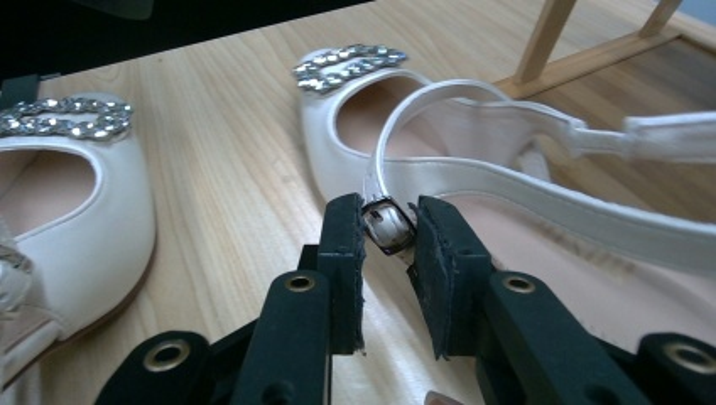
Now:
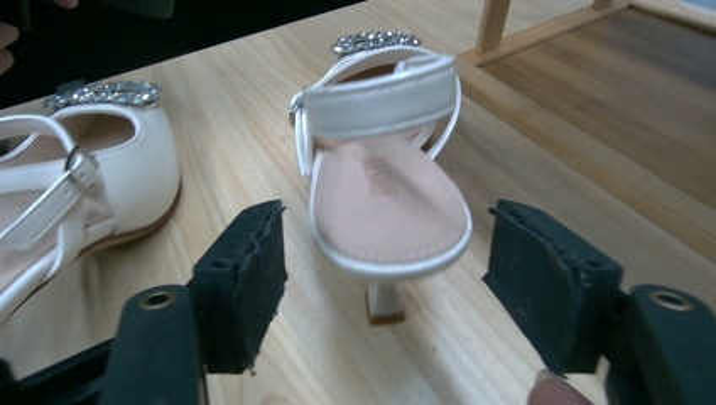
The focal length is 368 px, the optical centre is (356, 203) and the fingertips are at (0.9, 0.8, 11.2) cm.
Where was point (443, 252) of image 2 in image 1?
out of view
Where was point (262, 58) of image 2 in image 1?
[260, 63]
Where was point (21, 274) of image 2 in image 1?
out of view
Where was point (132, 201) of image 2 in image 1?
[84, 291]
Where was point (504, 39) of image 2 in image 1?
[546, 67]
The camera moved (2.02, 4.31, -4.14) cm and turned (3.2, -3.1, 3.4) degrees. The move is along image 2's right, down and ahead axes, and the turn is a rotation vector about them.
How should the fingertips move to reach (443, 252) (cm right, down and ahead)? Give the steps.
Same point in image 1: out of view, so can't triangulate
Depth: about 8.7 cm
Right of the camera = (x - centre x) * depth / focal length = (443 - 356) * 8.7 / 368 = 2.1 cm
Down from the camera = (y - centre y) * depth / focal length = (252 - 203) * 8.7 / 368 = 1.2 cm
From the fingertips = (right, down, depth) - fingertips = (2.1, 1.2, 8.7) - (0.9, 0.8, 11.2) = (1.2, 0.4, -2.5) cm
Between the fingers? yes
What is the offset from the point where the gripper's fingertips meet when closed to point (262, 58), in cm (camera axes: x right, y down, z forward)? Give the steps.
Same point in image 1: (260, 63)
Lens distortion: small
Without the rotation = (260, 63) rotated by (-3.2, 3.1, -3.4) degrees = (275, 93)
Disparity in y = 93 - 58 = 35 px
Pixels from centre = 93 - 203 = -110 px
Depth = (focal length * move down - pixels from centre * move ahead) / disparity = (368 * 4.31 - (-110) * (-4.14)) / 35 = (1586.08 - 455.4) / 35 = 1130.68 / 35 = 32.3 cm
Right of the camera: about -8.3 cm
Down from the camera: about -12.9 cm
From the fingertips = (right, down, depth) - fingertips = (-8.3, -12.9, 32.3) - (0.9, 0.8, 11.2) = (-9.2, -13.7, 21.1) cm
Between the fingers? no
